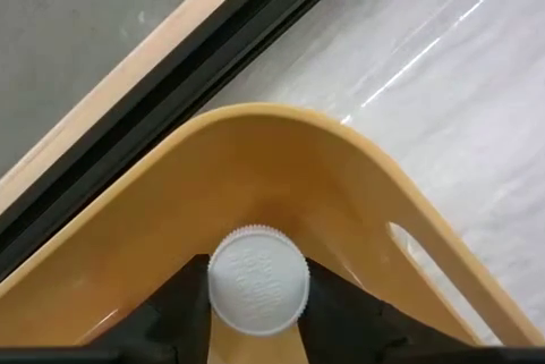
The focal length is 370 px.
**Question:** How wide is the round white cap at (258,281) where the fingers would close on it? I need it in mm.
**Answer:** Roughly 25 mm

**Question:** Camera distance of the round white cap at (258,281)? I need it in mm.
**Answer:** Roughly 89 mm

